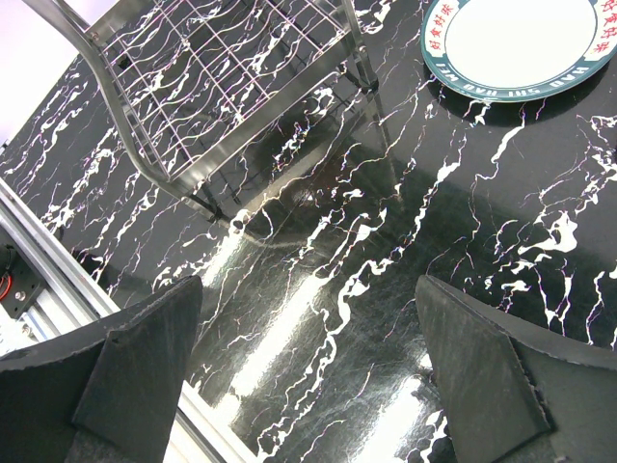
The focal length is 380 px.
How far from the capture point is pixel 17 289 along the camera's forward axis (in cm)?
55.9

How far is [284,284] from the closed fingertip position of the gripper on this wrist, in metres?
0.282

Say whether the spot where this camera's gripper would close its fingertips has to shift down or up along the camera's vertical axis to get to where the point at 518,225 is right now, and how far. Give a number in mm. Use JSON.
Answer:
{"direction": "up", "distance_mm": 29}

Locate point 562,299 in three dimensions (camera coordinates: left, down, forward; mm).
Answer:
(-223, 57, 333)

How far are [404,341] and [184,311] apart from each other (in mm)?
284

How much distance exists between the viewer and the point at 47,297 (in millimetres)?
547

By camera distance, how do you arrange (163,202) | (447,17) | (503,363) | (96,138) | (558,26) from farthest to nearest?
1. (96,138)
2. (163,202)
3. (447,17)
4. (558,26)
5. (503,363)

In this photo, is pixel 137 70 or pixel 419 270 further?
pixel 137 70

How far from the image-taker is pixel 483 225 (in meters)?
0.375

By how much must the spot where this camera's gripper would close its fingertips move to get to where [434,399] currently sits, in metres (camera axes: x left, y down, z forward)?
(-0.113, 0.131, 0.194)

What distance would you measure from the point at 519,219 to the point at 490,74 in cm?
16.8

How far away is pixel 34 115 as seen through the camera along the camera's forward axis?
701mm

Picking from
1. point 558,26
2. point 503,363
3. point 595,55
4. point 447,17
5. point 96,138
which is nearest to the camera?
point 503,363

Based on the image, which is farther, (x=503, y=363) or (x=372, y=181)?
(x=372, y=181)

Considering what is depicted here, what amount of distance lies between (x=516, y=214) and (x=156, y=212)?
44.6 cm

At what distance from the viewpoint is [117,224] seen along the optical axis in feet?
1.786

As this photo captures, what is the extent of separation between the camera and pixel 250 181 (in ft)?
1.597

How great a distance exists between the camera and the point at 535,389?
7.0 cm

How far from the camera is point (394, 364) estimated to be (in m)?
0.364

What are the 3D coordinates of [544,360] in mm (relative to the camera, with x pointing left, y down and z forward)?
(-42, 23, 68)

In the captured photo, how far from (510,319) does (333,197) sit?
0.352 meters

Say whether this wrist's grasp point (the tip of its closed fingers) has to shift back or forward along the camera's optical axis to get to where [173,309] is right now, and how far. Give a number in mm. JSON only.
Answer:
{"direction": "back", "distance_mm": 31}

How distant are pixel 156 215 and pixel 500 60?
0.470 metres

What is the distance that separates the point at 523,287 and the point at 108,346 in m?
0.358

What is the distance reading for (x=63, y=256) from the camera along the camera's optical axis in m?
0.562

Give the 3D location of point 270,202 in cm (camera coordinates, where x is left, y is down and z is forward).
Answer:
(5.2, -4.1, 46.8)

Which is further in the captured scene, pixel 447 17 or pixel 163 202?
pixel 163 202
